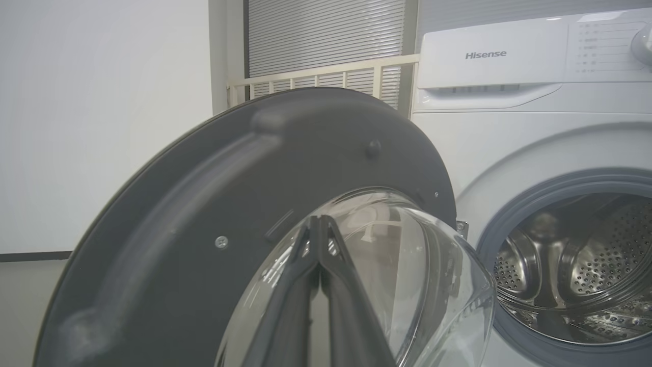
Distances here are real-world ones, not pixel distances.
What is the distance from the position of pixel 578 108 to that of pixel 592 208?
145mm

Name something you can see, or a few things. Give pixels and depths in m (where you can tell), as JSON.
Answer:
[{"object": "pale railing", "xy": [326, 71]}, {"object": "white wall", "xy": [102, 127], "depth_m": 1.077}]

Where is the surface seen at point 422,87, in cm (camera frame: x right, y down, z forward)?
(15.5, -14.6, 40.3)

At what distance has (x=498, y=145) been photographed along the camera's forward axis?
0.358 m

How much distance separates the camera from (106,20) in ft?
3.251

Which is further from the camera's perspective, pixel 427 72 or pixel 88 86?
pixel 88 86

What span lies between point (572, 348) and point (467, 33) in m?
0.508

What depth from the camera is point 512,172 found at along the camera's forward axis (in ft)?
1.189

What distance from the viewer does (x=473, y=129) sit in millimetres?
374

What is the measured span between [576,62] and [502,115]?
0.102 m

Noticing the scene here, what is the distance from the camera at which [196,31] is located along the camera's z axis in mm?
1103

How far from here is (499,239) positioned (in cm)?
38.7

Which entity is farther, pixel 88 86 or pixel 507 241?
pixel 88 86

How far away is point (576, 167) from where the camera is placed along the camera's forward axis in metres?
0.325

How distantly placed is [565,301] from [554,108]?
0.305 m

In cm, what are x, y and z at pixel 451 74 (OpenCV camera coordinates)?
(19.1, -15.9, 38.1)

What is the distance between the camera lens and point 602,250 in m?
0.352

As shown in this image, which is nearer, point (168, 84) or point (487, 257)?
point (487, 257)
